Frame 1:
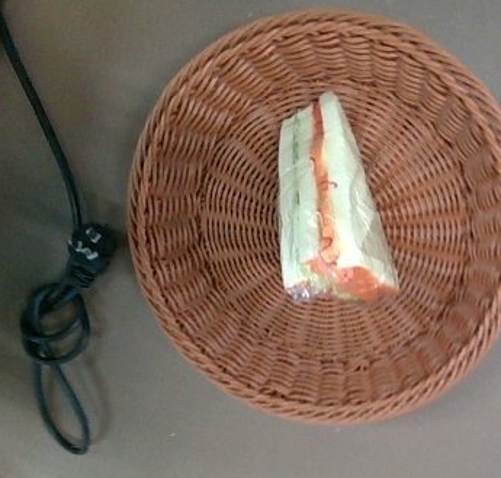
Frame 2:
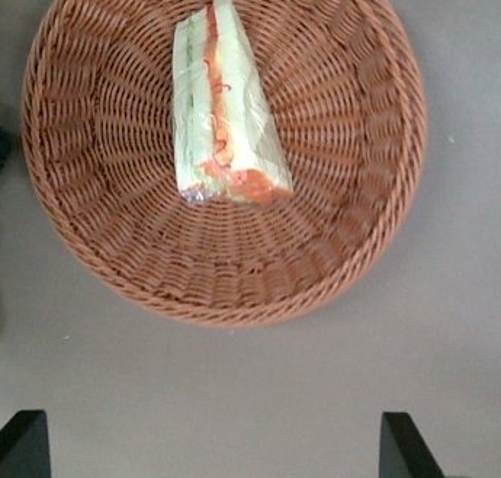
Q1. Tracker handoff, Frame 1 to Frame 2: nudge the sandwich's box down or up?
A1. up

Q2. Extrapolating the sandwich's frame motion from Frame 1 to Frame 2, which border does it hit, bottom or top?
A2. top

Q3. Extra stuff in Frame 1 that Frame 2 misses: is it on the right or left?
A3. left

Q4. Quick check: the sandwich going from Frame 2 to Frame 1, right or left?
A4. right

